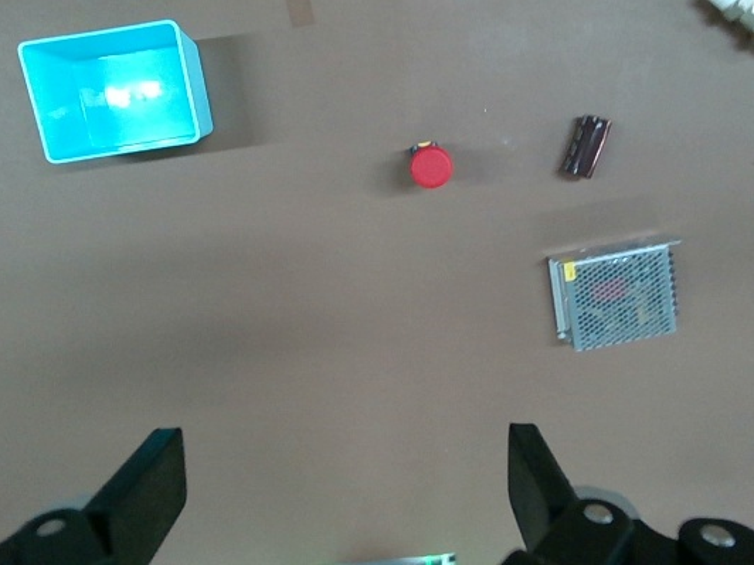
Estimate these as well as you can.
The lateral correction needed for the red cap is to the right.
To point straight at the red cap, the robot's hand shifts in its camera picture up.
